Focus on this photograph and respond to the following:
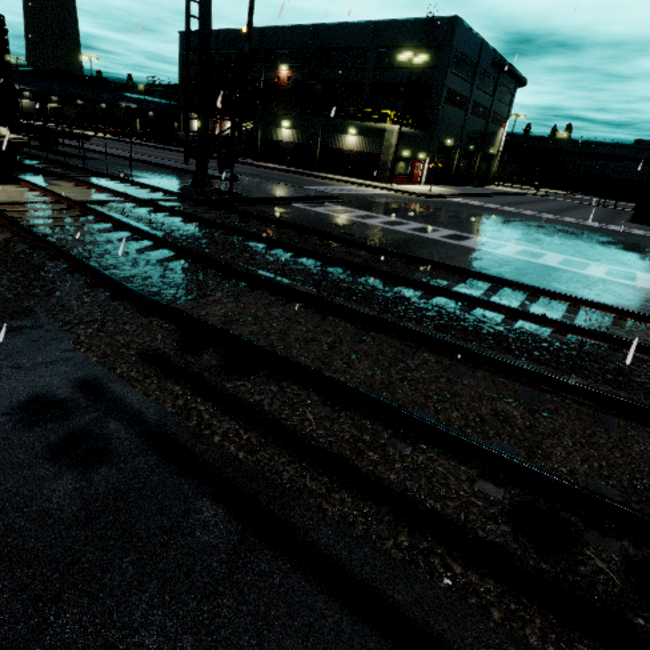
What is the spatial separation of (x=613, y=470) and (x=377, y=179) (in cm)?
3702

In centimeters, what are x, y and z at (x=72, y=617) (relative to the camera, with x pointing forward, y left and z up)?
(247, 145, -167)

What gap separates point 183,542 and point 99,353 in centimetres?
300

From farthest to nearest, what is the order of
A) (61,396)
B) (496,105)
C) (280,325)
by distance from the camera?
(496,105)
(280,325)
(61,396)

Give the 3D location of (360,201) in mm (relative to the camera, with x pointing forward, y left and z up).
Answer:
(24373, -2024, 7135)

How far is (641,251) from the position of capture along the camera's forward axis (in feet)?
65.6

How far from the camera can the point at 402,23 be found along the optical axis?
135 ft

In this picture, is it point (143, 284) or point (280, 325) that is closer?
point (280, 325)

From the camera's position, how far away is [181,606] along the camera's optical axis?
2.61m

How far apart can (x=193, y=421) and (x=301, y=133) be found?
140 ft

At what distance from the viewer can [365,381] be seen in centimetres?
510

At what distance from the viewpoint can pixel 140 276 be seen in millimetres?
7595

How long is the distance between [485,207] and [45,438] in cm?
3293

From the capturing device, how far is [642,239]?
978 inches

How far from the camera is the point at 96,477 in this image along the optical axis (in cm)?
342

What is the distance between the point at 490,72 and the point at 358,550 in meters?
58.8

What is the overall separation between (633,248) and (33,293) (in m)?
24.0

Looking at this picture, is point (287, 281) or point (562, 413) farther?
point (287, 281)

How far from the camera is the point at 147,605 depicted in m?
2.59

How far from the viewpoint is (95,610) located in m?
2.52

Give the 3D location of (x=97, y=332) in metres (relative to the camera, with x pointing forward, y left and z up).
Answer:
(5.56, 2.98, -0.09)

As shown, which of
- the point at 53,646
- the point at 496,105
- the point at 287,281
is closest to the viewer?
the point at 53,646

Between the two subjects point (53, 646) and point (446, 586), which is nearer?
point (53, 646)
